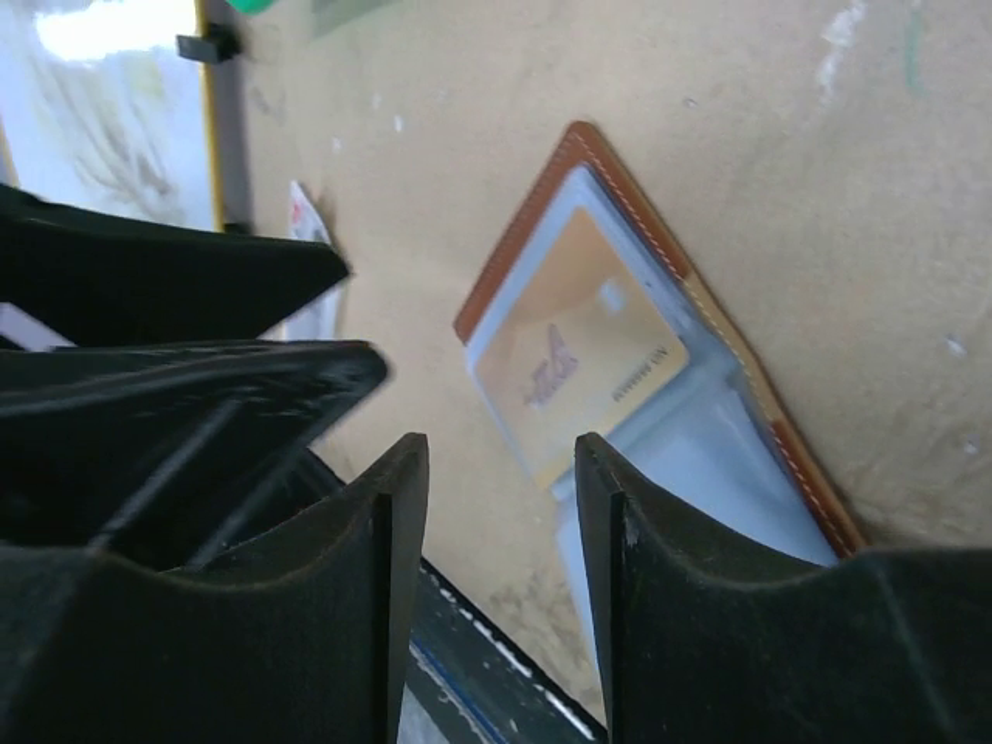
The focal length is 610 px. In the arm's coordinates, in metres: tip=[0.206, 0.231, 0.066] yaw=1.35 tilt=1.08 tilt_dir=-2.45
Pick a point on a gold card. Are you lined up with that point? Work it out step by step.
Gold card: at (583, 347)
Spot straight below the gripper: (625, 408)
Offset right in the picture ≈ -0.017 m
Offset up in the picture ≈ 0.014 m
Picture right, in the arm's axes = (cos(yaw), sin(yaw)) = (cos(1.35), sin(1.35)) = (0.219, 0.976)
Picture up, in the arm's axes = (-sin(yaw), cos(yaw)) = (-0.976, 0.219)
Move = offset right × picture right + offset up × picture up = -0.017 × (0.219, 0.976) + 0.014 × (-0.976, 0.219) = (-0.017, -0.014) m
Goal = tip + move = (0.206, 0.231) + (-0.017, -0.014) = (0.189, 0.217) m
Distance to move = √((-0.017)² + (-0.014)²) = 0.022 m
Lined up (within 0.02 m)? 0.022 ≥ 0.02, so no
